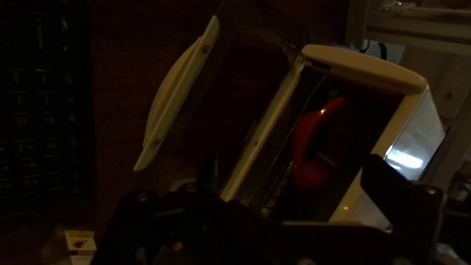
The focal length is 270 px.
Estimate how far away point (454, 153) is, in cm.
129.3
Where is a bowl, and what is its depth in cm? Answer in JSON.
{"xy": [306, 134], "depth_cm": 35.7}
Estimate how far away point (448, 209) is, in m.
0.11
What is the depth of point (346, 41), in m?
0.52
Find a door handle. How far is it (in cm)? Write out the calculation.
Location: (173, 99)
Endpoints: (136, 161), (213, 15)
Span in the image = √((213 - 136)² + (161 - 15)²) = 165 px
True span ≈ 20.2 cm
Depth = focal length × true span / span in the image = 270 × 20.2 / 165 = 33.1 cm
